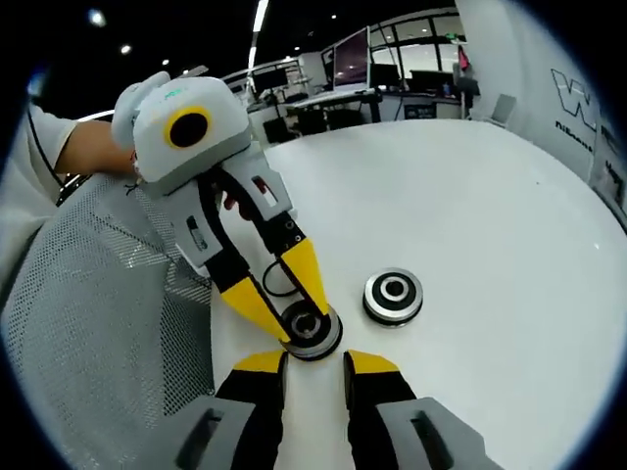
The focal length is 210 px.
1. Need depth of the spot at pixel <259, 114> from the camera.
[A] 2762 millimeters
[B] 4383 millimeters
[A]
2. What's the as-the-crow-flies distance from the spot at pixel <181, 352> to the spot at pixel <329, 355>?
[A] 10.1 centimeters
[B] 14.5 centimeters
[B]
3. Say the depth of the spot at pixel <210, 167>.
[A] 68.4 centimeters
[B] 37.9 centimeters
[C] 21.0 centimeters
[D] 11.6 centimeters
[D]
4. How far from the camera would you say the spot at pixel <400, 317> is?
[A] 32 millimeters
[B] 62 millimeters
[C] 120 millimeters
[C]
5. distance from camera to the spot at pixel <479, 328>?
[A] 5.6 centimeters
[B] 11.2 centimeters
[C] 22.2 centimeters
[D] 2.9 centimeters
[B]
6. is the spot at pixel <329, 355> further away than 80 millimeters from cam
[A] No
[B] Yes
[B]
